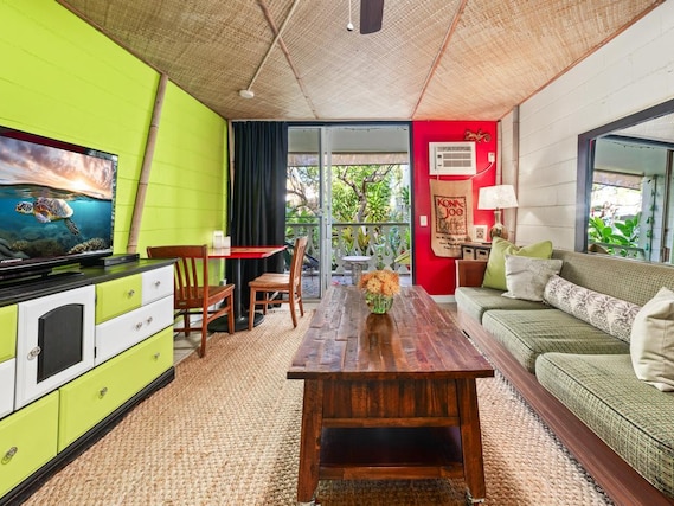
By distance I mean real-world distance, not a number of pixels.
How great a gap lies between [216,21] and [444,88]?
81.6 inches

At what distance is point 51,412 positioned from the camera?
4.64 feet

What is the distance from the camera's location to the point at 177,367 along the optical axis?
2.50m

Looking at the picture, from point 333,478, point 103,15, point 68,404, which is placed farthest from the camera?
point 103,15

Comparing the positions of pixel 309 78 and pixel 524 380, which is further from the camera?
pixel 309 78

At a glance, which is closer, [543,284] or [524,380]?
[524,380]

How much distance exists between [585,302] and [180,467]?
234 centimetres

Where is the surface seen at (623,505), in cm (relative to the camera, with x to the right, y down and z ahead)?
(94, 83, 106)

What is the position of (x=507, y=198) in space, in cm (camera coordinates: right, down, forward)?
(182, -58, 348)

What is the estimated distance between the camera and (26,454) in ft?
4.29

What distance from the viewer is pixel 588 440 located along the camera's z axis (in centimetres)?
124

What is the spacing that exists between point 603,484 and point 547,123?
9.84 ft

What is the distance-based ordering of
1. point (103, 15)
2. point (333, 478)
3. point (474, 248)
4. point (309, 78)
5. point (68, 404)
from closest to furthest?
point (333, 478)
point (68, 404)
point (103, 15)
point (309, 78)
point (474, 248)

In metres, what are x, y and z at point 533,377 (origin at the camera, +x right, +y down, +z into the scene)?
(1.01, 0.63, 1.66)

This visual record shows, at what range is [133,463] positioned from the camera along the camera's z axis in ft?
4.97

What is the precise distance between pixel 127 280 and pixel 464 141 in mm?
3840

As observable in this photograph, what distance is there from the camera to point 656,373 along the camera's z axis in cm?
122

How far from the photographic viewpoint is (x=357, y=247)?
17.9ft

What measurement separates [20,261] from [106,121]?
4.35 feet

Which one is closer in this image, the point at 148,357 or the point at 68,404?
the point at 68,404

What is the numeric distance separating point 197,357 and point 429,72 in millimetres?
3082

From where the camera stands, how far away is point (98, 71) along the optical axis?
7.61 feet

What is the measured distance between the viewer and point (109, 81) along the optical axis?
2.41 meters
